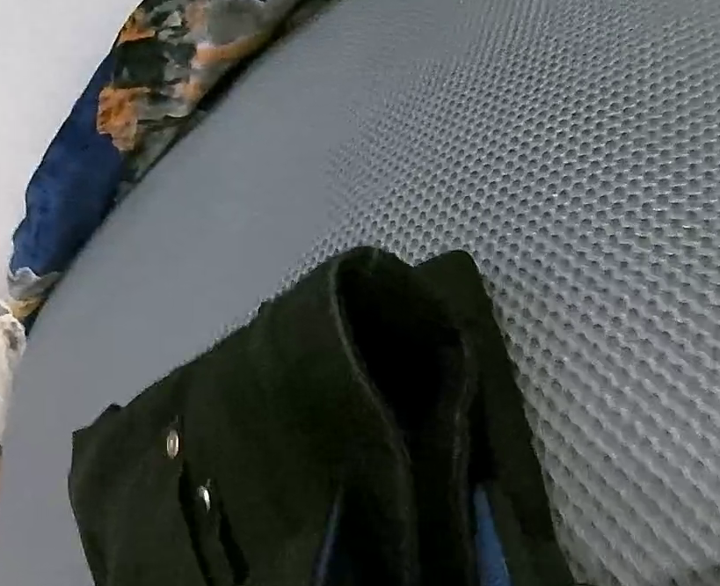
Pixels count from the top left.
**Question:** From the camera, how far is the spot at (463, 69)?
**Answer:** 248 mm

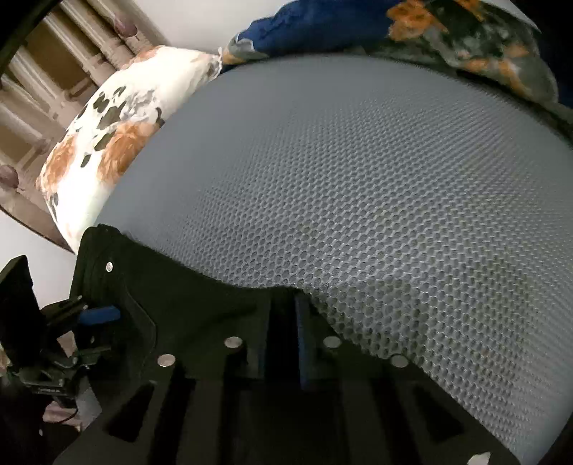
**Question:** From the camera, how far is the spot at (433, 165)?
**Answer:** 125 mm

